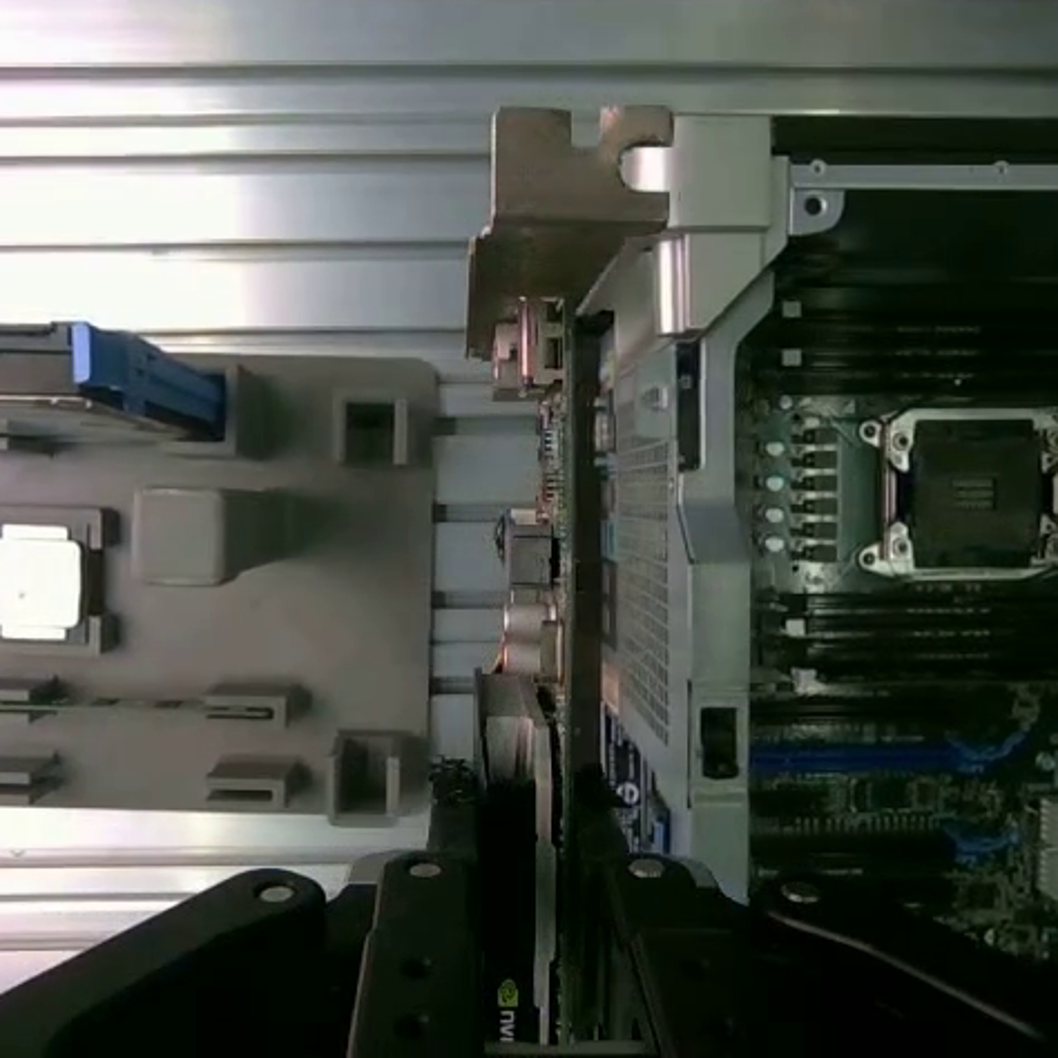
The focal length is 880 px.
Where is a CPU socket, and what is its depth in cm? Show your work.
Position in the image: (976, 483)
Edges: (968, 409), (968, 579)
Span in the image = 579 - 409 = 170 px
True span ≈ 7.5 cm
Depth = focal length * true span / span in the image = 880 * 7.5 / 170 = 38.8 cm
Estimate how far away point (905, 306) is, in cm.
38.1
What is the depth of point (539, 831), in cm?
13.1
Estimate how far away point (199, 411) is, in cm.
33.8
